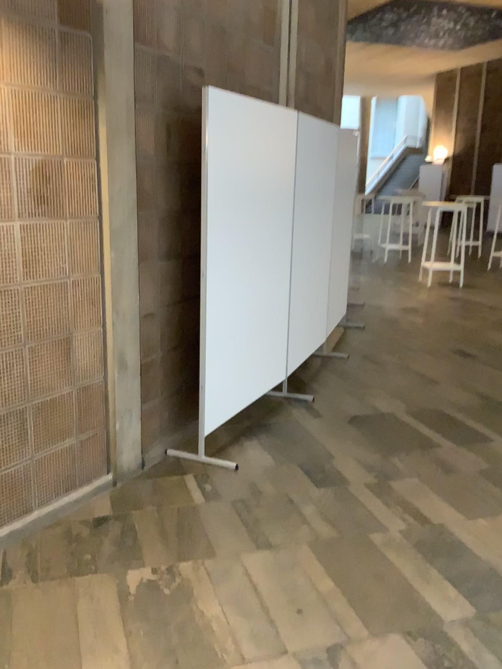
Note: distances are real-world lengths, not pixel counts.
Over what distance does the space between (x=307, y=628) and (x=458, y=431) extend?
2.15 metres

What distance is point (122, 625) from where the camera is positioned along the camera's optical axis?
7.30 feet

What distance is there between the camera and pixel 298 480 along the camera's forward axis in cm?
336

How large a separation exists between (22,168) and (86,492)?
152 cm

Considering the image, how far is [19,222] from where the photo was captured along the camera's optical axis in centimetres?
254

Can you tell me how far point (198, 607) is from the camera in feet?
7.64

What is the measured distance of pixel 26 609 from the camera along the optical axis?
2.29 meters

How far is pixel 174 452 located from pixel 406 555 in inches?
56.6

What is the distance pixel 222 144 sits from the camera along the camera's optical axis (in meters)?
3.24

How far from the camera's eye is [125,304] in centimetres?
309

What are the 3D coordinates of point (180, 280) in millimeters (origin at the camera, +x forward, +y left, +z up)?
(3572, 392, 299)

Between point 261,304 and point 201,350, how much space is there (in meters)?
0.77

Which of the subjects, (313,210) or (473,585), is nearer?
(473,585)

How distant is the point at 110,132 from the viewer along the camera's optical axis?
2.85 metres

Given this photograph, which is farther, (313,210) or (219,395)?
(313,210)

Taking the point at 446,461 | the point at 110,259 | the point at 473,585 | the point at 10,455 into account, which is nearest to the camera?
the point at 473,585

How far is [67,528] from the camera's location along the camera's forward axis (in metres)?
2.84

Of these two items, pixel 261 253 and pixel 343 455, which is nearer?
pixel 343 455

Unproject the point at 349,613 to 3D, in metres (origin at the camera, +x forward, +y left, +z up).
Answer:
(2.32, -0.35, -1.00)

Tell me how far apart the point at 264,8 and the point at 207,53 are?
3.21 ft

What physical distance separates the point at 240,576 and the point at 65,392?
1.11 metres

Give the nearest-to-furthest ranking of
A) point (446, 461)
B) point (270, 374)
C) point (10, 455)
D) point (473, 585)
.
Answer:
1. point (473, 585)
2. point (10, 455)
3. point (446, 461)
4. point (270, 374)

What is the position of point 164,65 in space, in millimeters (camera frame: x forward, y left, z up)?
(3199, 427, 1336)
